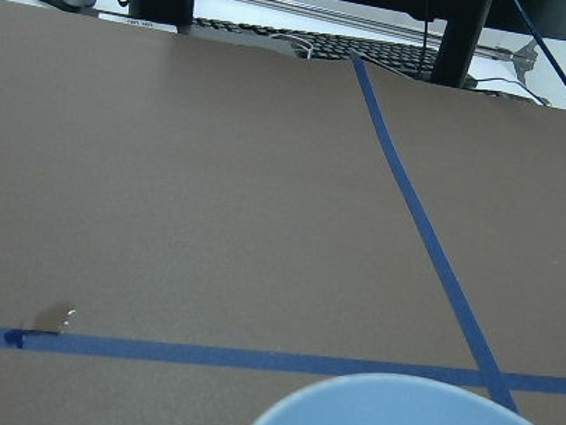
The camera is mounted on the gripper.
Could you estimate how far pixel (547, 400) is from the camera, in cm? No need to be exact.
Looks like 26 cm.
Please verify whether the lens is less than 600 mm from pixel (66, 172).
Yep
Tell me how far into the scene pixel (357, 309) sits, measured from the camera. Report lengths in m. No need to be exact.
Depth: 0.29 m.
